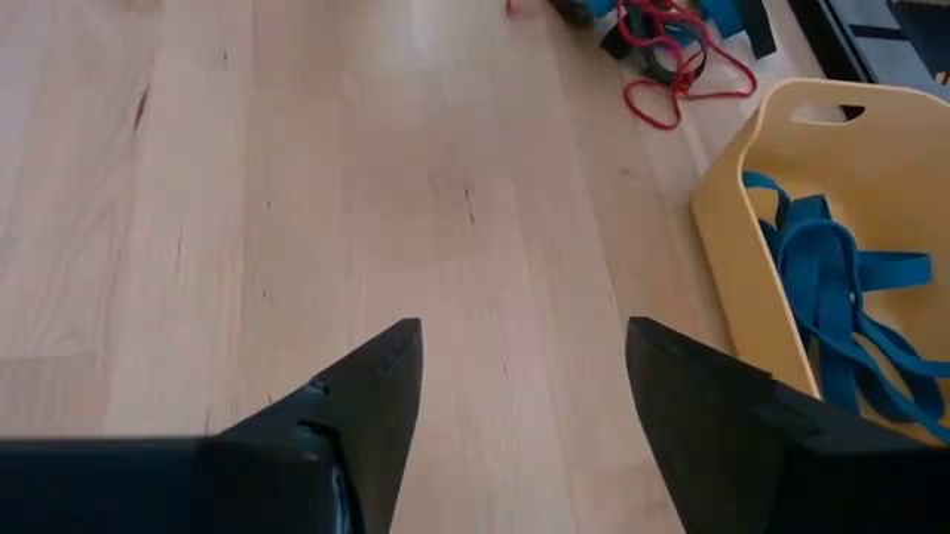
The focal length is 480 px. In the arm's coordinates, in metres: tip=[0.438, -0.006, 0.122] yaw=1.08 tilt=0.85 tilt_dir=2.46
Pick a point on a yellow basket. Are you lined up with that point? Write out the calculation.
Yellow basket: pixel (872, 160)
Where the gripper would land if lowered straight down: (439, 426)
Error right in the picture: about 0.254 m
Error up in the picture: about 0.157 m
Picture right, in the arm's axes = (cos(yaw), sin(yaw)) = (cos(1.08), sin(1.08)) = (0.471, 0.882)
Picture up, in the arm's axes = (-sin(yaw), cos(yaw)) = (-0.882, 0.471)
Move = error right * picture right + error up * picture up = 0.254 * (0.471, 0.882) + 0.157 * (-0.882, 0.471) = (-0.019, 0.298) m
Target = tip + move = (0.438, -0.006) + (-0.019, 0.298) = (0.419, 0.292) m
Length of the move = sqrt((-0.019)^2 + 0.298^2) = 0.299 m
Lined up (within 0.02 m)? 0.299 >= 0.02, so no
